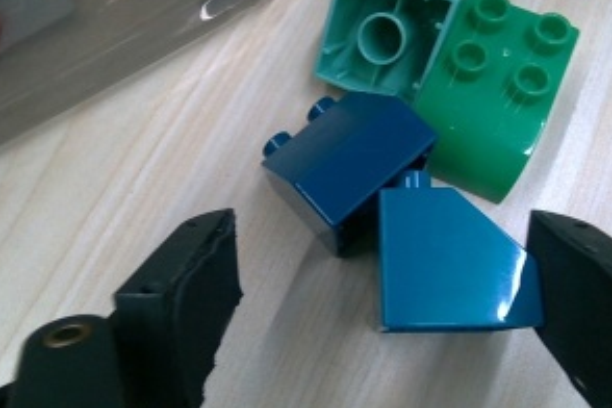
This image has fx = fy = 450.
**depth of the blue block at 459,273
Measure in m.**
Looks like 0.092 meters.

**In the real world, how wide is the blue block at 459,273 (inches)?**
Maybe 1.1 inches.

